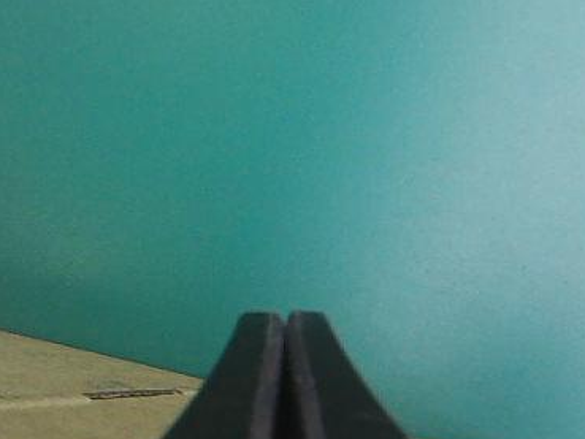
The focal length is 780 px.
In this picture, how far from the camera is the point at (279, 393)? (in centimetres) 10.1cm.
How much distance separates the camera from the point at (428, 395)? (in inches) 12.2in.
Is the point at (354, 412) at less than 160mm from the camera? Yes.
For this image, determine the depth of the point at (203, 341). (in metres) 0.341m.
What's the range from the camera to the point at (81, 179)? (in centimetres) 36.9cm.
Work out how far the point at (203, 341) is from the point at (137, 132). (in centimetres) 10.3cm.
